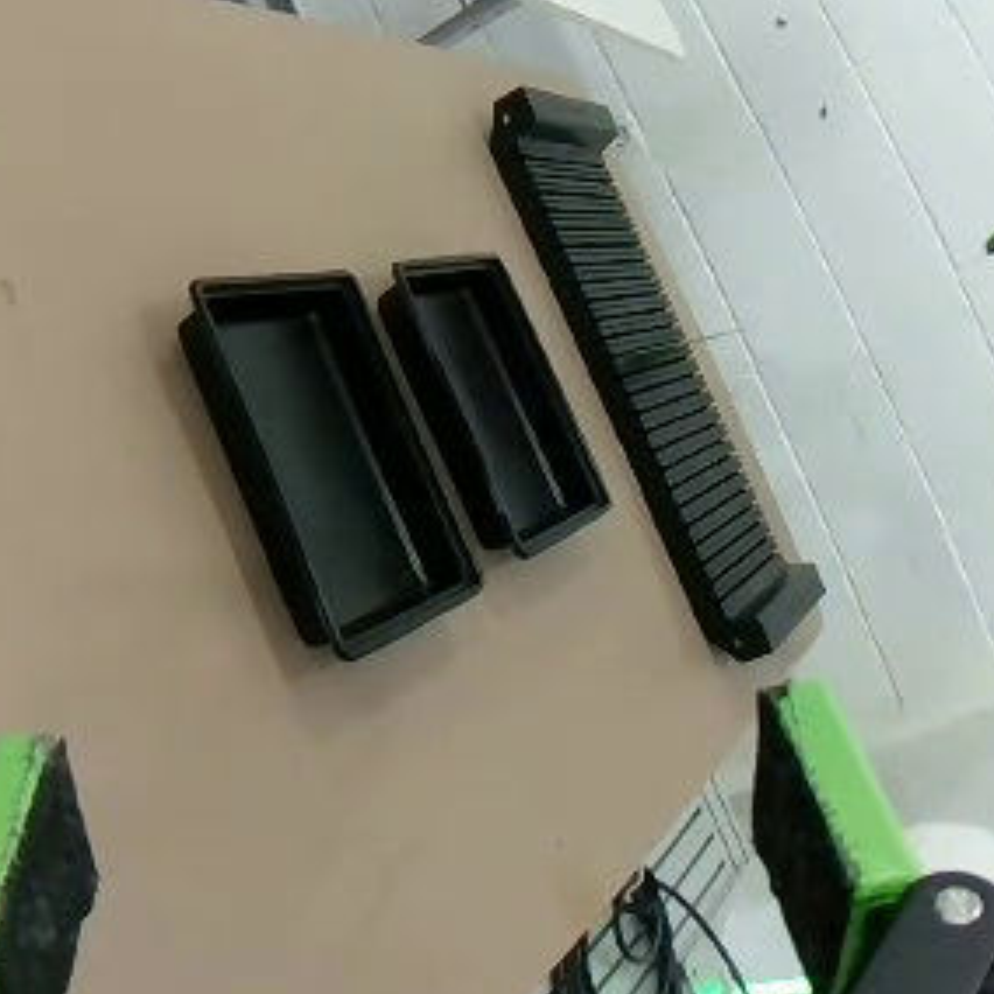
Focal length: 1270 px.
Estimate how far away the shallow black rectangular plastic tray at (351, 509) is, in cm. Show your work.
Real span ≈ 18.7 cm
Edges: (255, 280), (402, 636)
Span in pixels = √((402 - 255)² + (636 - 280)²) = 385 px
Depth = focal length · real span / span in pixels = 1270 · 18.7 / 385 = 61.7 cm
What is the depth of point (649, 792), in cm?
76.7
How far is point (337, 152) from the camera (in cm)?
78.9
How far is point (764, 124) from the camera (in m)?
2.034
